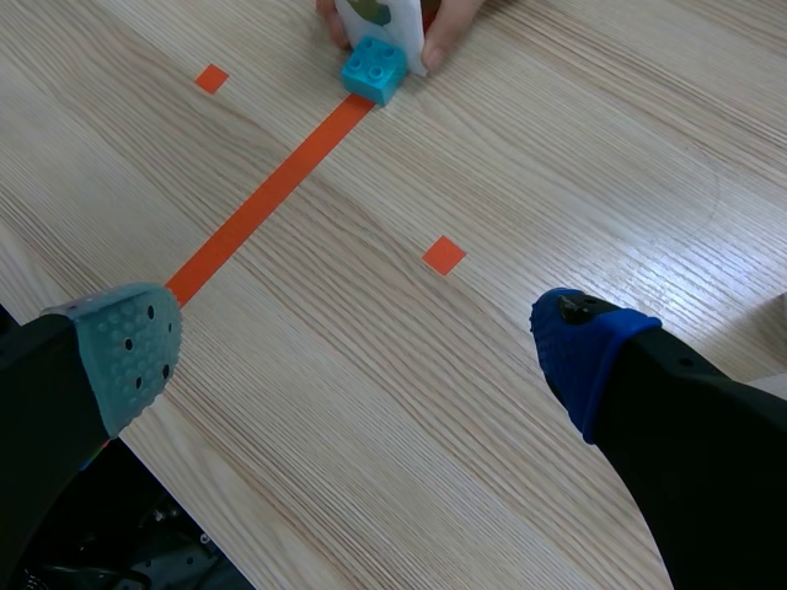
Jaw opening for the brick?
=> roughly 0.038 m
